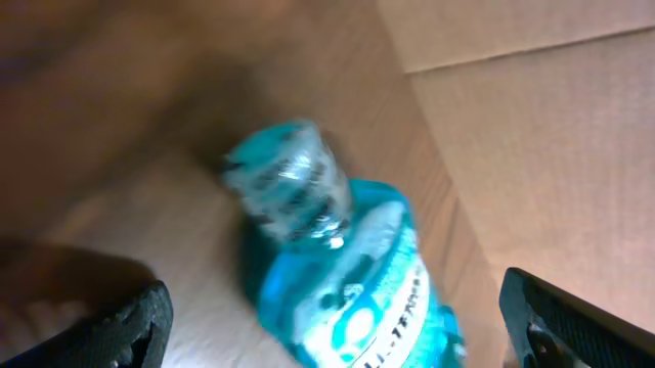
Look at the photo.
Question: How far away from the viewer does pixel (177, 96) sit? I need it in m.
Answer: 0.101 m.

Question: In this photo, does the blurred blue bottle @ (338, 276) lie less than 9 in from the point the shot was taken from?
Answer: Yes.

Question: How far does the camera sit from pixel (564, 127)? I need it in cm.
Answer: 18.1 cm.

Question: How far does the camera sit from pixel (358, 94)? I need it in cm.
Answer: 16.9 cm.

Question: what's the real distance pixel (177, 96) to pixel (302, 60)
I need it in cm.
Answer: 5.8 cm.

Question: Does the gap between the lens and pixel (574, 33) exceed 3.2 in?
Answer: Yes.

